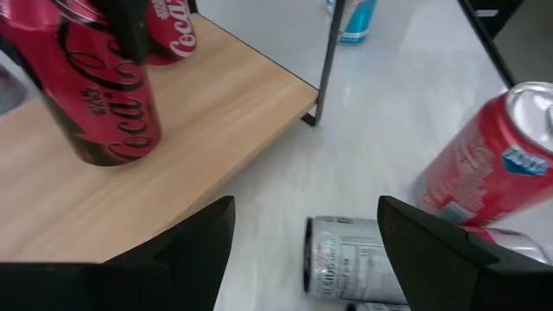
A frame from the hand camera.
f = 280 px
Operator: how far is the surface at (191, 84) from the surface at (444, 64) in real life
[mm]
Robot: Just about 322 mm.
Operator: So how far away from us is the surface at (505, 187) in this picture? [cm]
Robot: It's 17 cm away.
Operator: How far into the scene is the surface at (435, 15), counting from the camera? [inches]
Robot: Looks like 17 in.
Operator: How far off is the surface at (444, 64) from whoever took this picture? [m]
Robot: Estimated at 0.37 m.
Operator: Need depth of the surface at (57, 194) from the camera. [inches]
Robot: It's about 8 in away.
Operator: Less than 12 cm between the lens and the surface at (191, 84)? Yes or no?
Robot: No.
